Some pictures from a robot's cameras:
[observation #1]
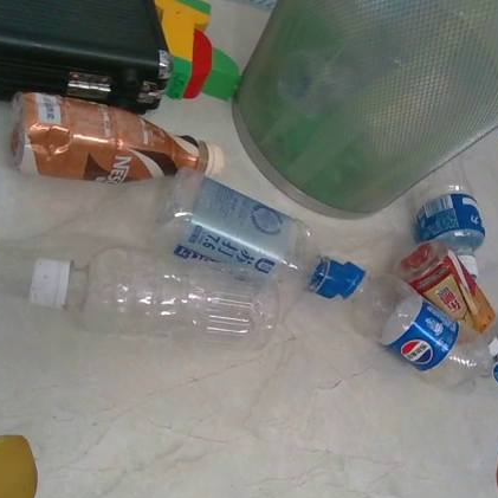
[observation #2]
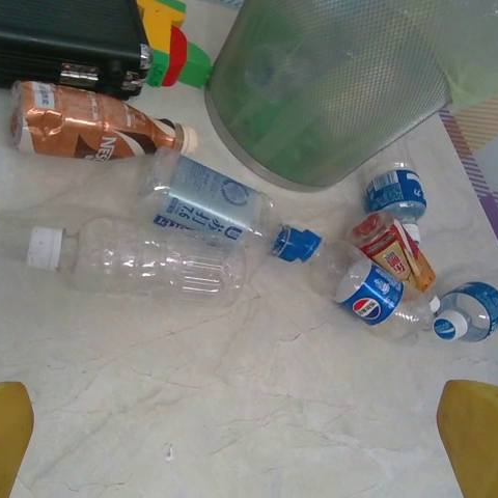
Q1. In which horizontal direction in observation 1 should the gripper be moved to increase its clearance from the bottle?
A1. right

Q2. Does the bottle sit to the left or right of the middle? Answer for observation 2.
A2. left

